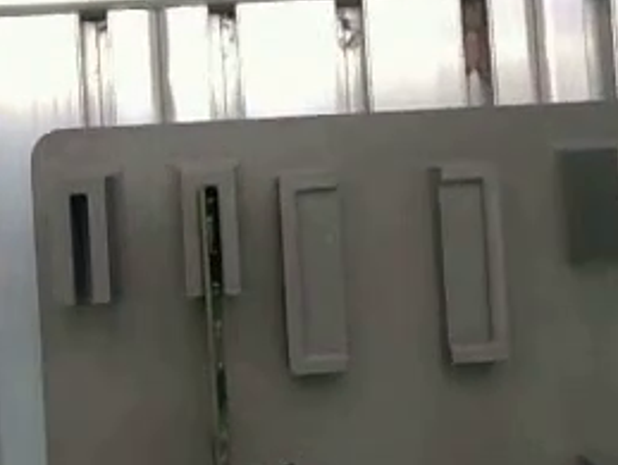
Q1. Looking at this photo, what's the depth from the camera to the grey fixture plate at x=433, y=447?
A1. The grey fixture plate at x=433, y=447 is at a depth of 29.6 centimetres.

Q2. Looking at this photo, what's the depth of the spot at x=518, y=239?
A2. The spot at x=518, y=239 is at a depth of 29.6 centimetres.

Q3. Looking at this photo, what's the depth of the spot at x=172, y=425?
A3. The spot at x=172, y=425 is at a depth of 28.6 centimetres.

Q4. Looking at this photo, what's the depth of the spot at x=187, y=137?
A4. The spot at x=187, y=137 is at a depth of 28.2 centimetres.

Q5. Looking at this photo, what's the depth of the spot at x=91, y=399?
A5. The spot at x=91, y=399 is at a depth of 28.3 centimetres.

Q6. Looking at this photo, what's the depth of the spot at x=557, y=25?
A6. The spot at x=557, y=25 is at a depth of 30.1 centimetres.

